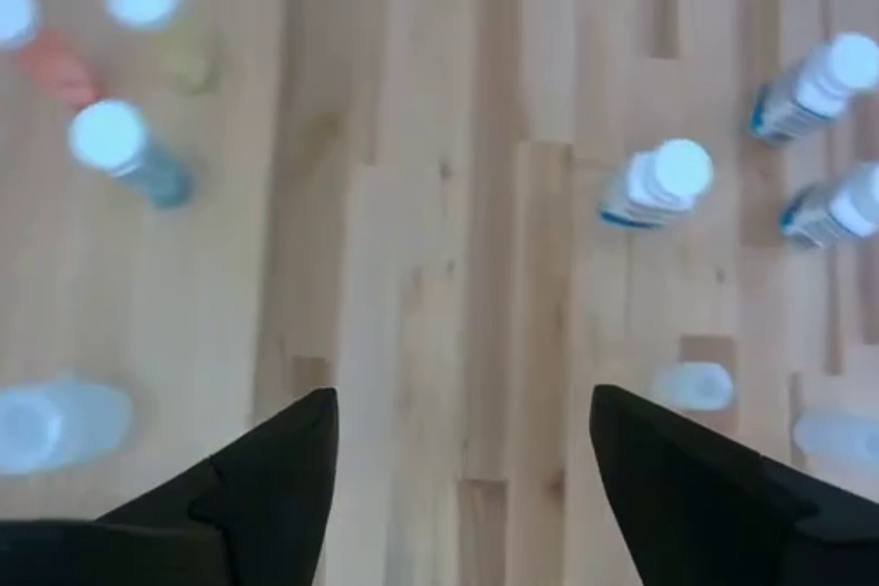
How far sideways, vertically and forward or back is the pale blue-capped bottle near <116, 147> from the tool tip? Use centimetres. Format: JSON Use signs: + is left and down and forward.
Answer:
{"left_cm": 12.3, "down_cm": -4.4, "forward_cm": 12.1}
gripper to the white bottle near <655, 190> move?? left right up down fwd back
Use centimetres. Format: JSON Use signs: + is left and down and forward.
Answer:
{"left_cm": -14.7, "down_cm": -0.9, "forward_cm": 27.5}
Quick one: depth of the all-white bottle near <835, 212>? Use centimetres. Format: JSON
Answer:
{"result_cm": 39.3}
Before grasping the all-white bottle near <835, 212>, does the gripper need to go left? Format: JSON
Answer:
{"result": false}
